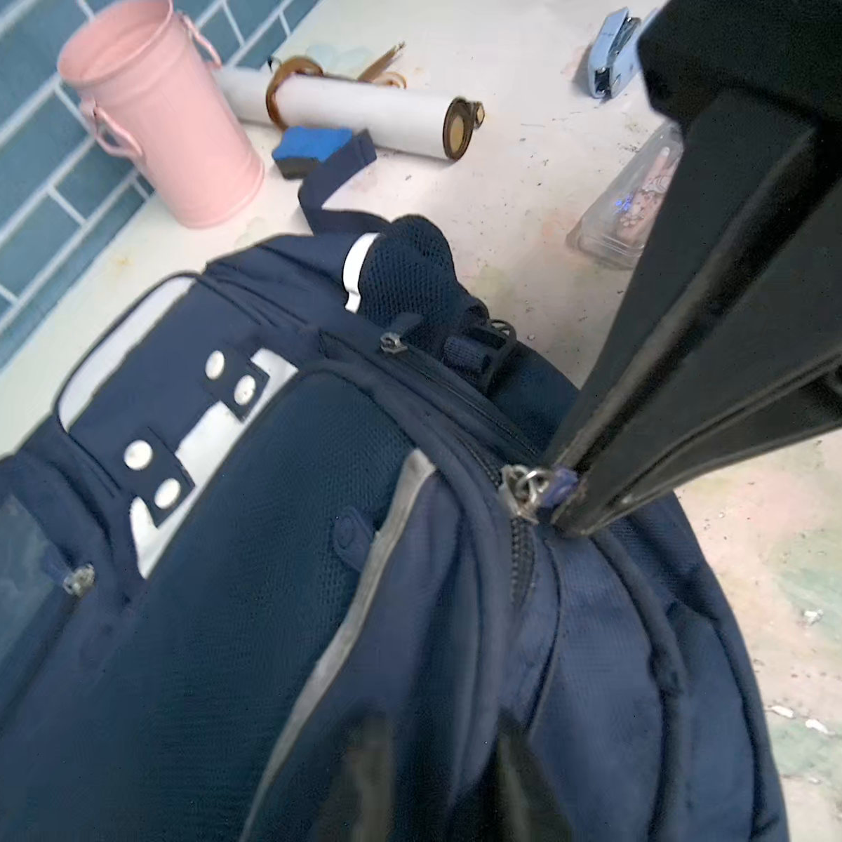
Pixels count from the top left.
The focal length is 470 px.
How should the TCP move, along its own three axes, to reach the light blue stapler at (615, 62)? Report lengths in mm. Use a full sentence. The fingertips will meet the light blue stapler at (615, 62) after a gripper-frame move of 135 millimetres right, 173 millimetres up and 362 millimetres forward.
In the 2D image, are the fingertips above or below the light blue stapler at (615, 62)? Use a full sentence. In the 2D image, the fingertips are below the light blue stapler at (615, 62).
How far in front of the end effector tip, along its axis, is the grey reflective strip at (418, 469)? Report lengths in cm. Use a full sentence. The approach depth from the fingertips to the grey reflective strip at (418, 469) is about 5.3 centimetres.
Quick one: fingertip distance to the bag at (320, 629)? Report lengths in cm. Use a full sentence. Measured at the fingertips, my distance to the bag at (320, 629) is 5.0 centimetres.
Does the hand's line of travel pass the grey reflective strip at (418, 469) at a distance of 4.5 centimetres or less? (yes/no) Yes.
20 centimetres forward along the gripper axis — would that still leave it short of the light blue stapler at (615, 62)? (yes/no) Yes.
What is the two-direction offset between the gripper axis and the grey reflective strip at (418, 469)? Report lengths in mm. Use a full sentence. The in-plane displacement from the gripper axis to the grey reflective strip at (418, 469) amounts to 3 millimetres left and 26 millimetres up.
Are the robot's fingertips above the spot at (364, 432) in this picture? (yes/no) No.
